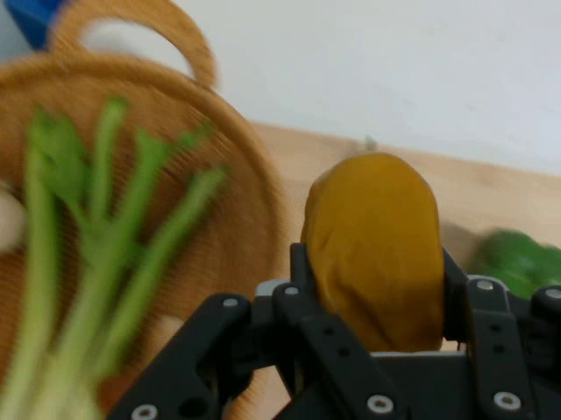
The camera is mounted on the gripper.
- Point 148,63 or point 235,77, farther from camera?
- point 235,77
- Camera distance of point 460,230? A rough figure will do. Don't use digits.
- four hundred thirty-six millimetres
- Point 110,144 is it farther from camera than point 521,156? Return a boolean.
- false
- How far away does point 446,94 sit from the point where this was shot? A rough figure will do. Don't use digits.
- four hundred seventy-three millimetres
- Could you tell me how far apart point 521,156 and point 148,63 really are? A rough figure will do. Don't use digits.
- three hundred twenty-four millimetres
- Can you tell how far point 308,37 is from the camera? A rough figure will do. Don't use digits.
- four hundred sixty-nine millimetres
